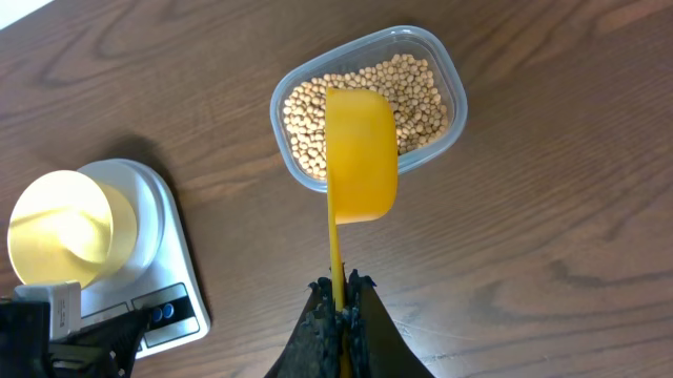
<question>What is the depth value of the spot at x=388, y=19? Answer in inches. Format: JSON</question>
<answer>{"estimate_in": 14.5}</answer>
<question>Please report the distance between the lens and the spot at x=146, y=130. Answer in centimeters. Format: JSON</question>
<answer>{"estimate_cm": 41.0}</answer>
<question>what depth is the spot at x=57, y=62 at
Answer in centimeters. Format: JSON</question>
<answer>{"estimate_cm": 44.9}</answer>
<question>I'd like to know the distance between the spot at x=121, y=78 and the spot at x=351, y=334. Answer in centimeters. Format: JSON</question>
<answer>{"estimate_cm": 47.7}</answer>
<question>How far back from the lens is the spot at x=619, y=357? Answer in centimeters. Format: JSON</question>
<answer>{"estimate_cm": 29.3}</answer>
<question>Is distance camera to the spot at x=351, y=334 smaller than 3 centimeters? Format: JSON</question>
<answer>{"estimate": false}</answer>
